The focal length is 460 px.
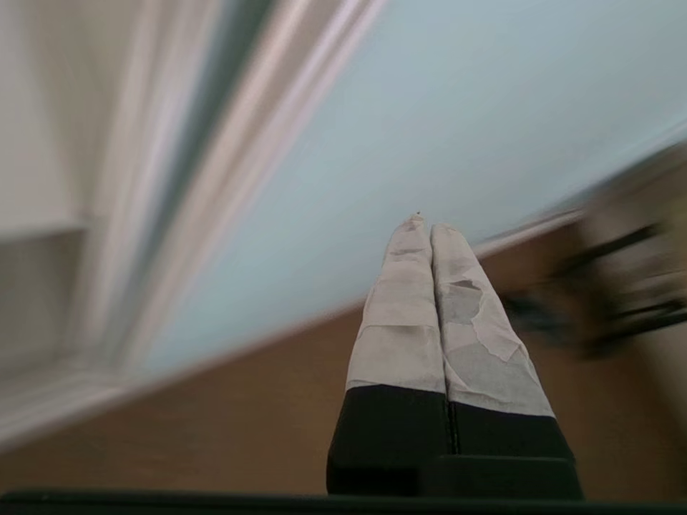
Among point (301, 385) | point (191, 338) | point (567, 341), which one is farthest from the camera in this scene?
point (567, 341)

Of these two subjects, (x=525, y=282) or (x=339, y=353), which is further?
(x=525, y=282)

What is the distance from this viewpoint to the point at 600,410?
1493 mm

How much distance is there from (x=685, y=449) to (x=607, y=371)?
44.6 cm

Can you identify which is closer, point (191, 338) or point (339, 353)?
point (191, 338)

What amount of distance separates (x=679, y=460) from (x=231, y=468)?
162.5 centimetres

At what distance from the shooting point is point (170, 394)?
0.919 meters

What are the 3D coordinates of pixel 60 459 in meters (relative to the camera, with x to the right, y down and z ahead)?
(-0.472, 0.339, 0.802)

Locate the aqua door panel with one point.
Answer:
(467,107)

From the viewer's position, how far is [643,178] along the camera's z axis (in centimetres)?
159.6

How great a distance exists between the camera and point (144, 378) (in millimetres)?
859

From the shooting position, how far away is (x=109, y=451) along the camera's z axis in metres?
0.837

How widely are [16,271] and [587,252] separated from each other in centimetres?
173.3

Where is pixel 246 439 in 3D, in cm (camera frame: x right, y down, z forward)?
(-19.6, 37.1, 95.1)

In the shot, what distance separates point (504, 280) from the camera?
5.038ft

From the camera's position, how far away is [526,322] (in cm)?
148.5

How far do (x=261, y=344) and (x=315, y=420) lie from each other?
0.694 ft

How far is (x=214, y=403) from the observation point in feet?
3.124
